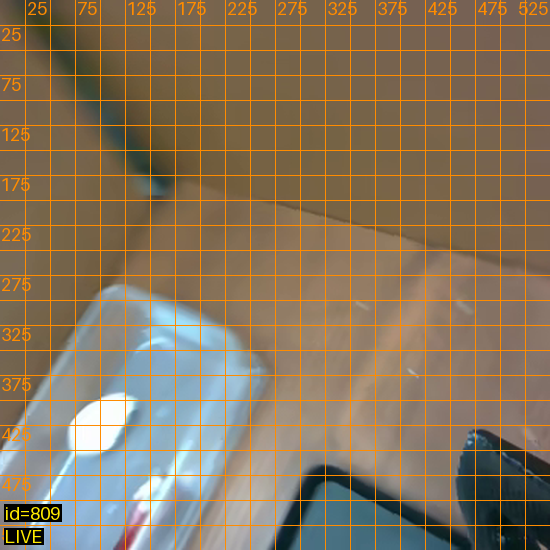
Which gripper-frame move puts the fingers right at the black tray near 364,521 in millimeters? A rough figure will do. right: 135, down: 332, forward: 253
